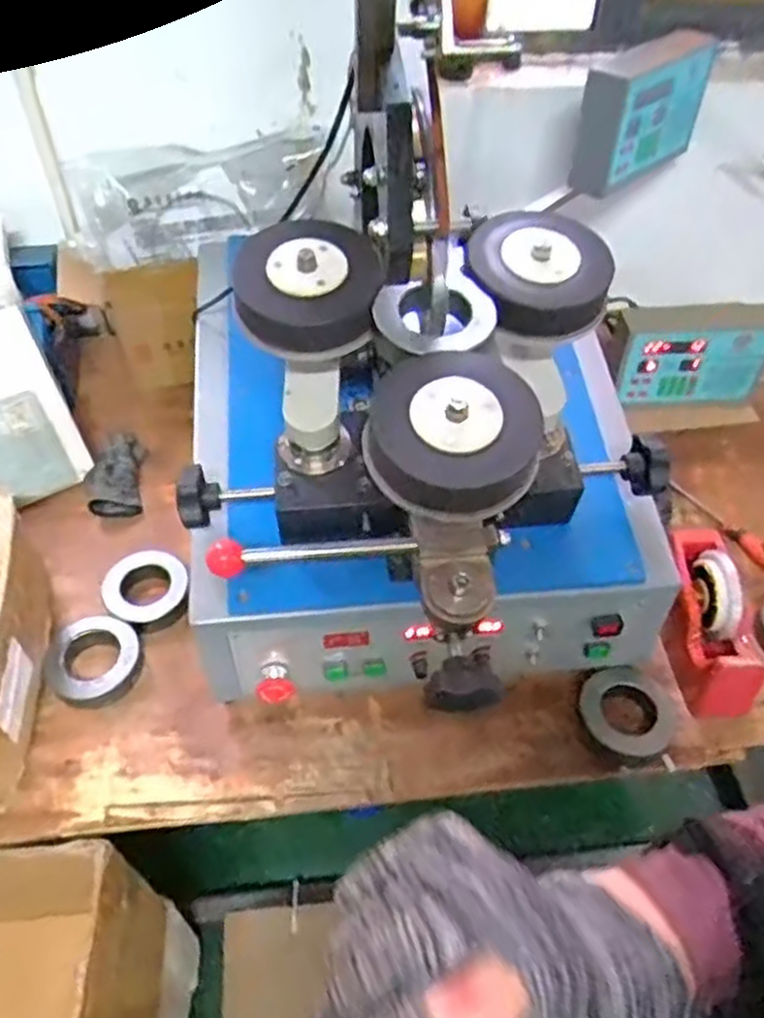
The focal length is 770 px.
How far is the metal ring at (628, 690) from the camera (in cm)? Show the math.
Edge pixels: (578, 713), (676, 713)
Real size ≈ 11.1 cm
Size in pixels = 676 − 578 = 98 px
Distance from the camera = focal length × real size / size in pixels = 770 × 11.1 / 98 = 87.2 cm
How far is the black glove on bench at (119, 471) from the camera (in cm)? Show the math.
Edge pixels: (117, 434), (117, 519)
Real size ≈ 12.0 cm
Size in pixels = 519 − 434 = 85 px
Distance from the camera = focal length × real size / size in pixels = 770 × 12.0 / 85 = 108.7 cm
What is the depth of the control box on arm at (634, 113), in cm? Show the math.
Edge pixels: (714, 38), (575, 191)
Real size ≈ 27.8 cm
Size in pixels = √((714 − 575)² + (191 − 38)²) = 207 px
Distance from the camera = focal length × real size / size in pixels = 770 × 27.8 / 207 = 103.4 cm
